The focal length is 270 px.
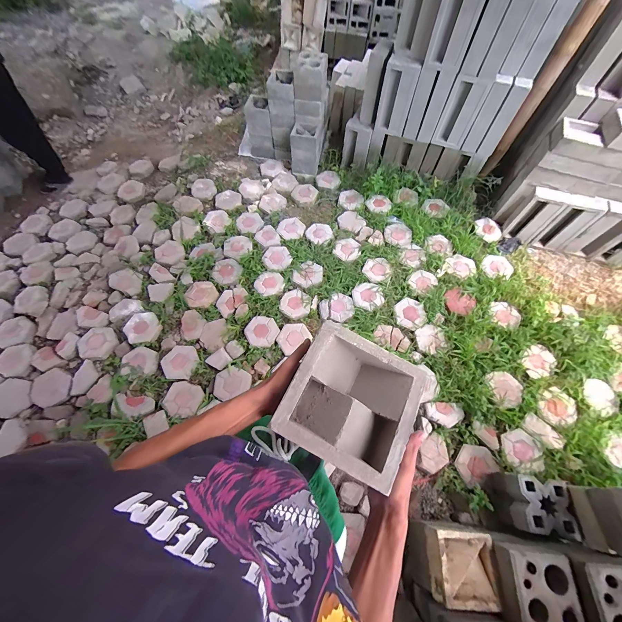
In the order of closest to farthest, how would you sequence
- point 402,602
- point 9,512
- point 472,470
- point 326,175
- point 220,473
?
1. point 9,512
2. point 220,473
3. point 402,602
4. point 472,470
5. point 326,175

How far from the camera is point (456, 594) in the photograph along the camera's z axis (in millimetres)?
878

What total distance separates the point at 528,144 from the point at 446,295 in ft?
3.504

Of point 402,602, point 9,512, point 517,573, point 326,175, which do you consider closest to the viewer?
point 9,512

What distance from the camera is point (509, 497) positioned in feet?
3.877

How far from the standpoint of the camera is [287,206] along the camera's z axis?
6.801 ft

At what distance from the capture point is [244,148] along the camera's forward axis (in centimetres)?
230.8

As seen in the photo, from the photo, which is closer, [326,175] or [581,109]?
[581,109]

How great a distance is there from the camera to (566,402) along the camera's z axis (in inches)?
55.32

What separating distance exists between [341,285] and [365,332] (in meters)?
0.357

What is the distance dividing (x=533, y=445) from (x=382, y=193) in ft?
5.816

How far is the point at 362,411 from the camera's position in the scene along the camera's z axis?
1.432ft

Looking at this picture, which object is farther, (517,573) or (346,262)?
(346,262)

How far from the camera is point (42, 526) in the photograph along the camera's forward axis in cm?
16.9

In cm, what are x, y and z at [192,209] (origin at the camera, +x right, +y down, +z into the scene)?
(-83.4, -72.0, 191.1)

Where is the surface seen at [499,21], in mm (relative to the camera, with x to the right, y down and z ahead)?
(904, -1385, 1297)

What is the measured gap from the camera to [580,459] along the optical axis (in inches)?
51.28

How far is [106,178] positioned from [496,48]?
2700 mm

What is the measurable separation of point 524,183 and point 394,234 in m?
0.810

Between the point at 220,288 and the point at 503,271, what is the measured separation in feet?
6.012

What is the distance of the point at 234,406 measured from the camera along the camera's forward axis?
1.427 ft

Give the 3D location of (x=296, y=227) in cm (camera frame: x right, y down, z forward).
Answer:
(-10.7, -61.0, 198.3)

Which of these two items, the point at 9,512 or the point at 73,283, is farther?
the point at 73,283
